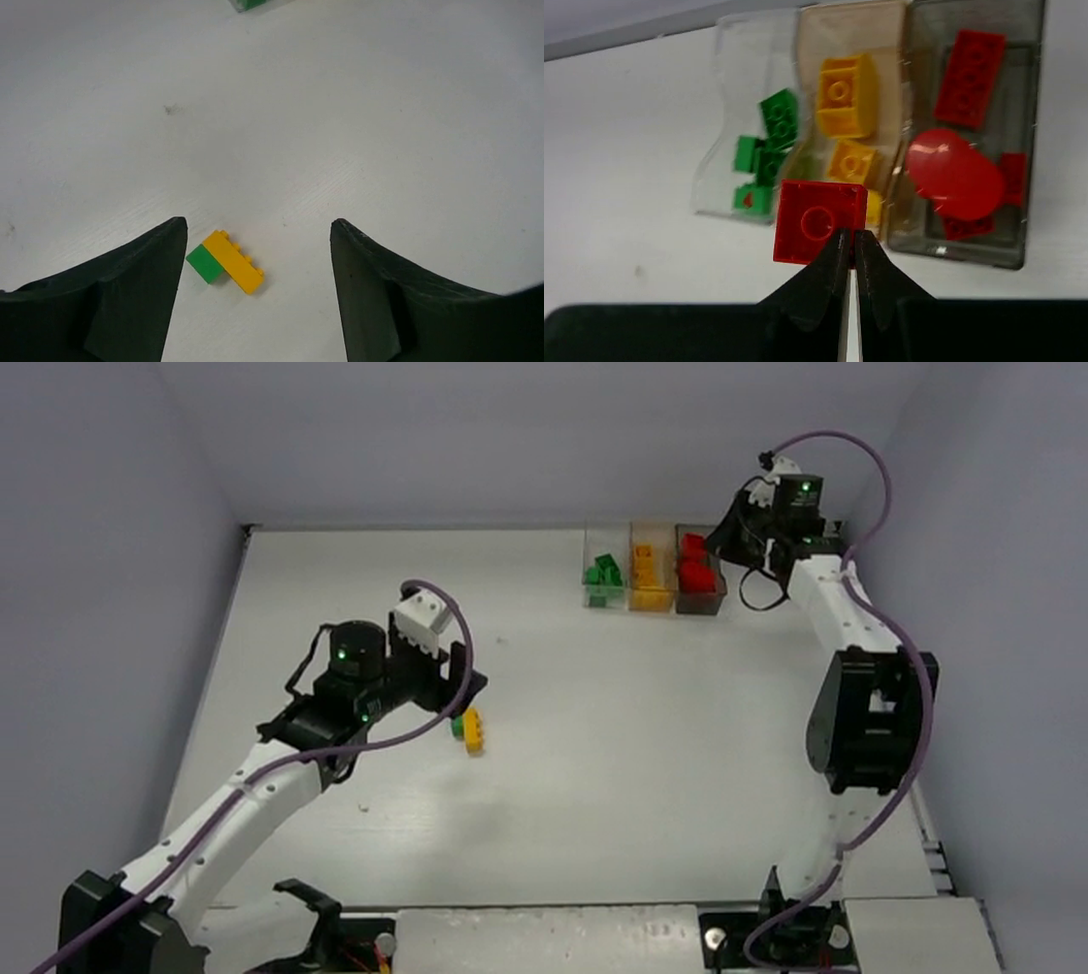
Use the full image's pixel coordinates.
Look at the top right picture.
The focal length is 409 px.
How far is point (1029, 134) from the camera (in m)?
0.278
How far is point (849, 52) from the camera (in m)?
0.332
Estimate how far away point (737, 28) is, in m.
0.402
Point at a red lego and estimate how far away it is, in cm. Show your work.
Position in the image: (821, 221)
Endpoints: (777, 220), (864, 226)
Apparent span = sqrt((864 - 777)^2 + (226 - 220)^2) = 87 px
True span ≈ 3.4 cm
Distance from the camera = focal length * true span / apparent span = 409 * 3.4 / 87 = 16.0 cm
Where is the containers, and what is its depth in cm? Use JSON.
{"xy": [909, 59], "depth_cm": 25.9}
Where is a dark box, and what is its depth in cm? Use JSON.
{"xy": [1029, 90], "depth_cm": 28.0}
